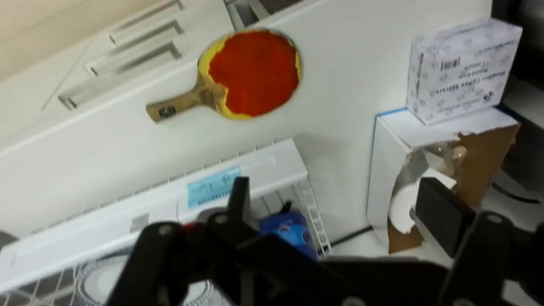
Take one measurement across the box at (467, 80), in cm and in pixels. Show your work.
Actual span ≈ 14.6 cm
Opposite edges: (453, 28), (475, 110)
Span in the image = sqrt((475 - 453)^2 + (110 - 28)^2) = 85 px
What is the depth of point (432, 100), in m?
0.520
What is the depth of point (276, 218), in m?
0.694
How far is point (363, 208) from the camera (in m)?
0.766
